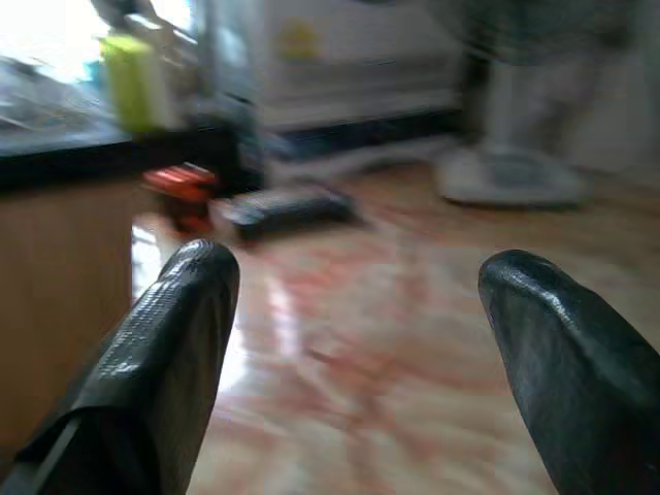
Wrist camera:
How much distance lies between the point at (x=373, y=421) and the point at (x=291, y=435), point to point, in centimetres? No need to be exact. Roughly 6 centimetres
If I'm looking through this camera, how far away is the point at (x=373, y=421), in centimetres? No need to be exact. Roughly 32 centimetres
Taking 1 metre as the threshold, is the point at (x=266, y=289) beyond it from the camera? Nope
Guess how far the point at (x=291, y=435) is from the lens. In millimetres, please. Roughly 315 millimetres
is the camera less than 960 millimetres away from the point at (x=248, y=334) Yep
